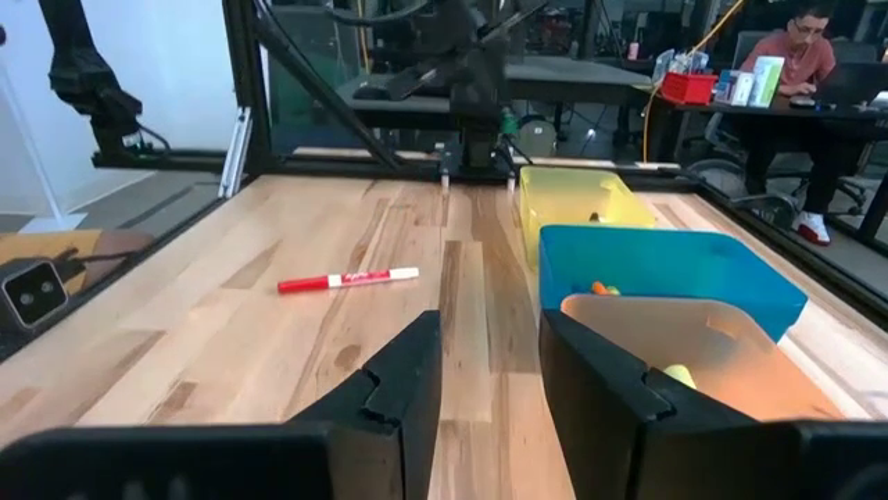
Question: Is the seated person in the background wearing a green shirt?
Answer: No, the shirt is a reddish pink.

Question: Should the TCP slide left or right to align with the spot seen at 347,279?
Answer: Going by the photo, left.

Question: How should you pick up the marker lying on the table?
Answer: Grip it gently across the middle of its barrel.

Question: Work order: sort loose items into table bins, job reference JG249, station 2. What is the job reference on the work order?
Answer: The job reference is JG249.

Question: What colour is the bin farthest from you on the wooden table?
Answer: Yellow.

